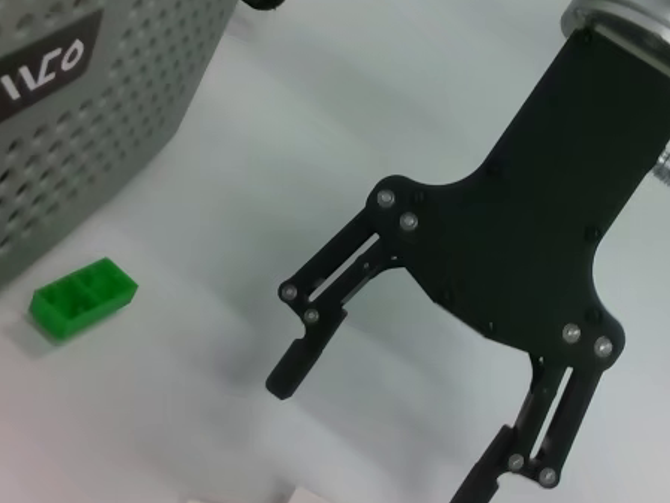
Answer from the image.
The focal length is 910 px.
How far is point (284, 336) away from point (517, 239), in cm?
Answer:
12.0
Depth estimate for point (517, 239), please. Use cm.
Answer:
25.7
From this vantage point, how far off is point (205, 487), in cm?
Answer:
28.6
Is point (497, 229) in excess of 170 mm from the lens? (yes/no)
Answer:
yes
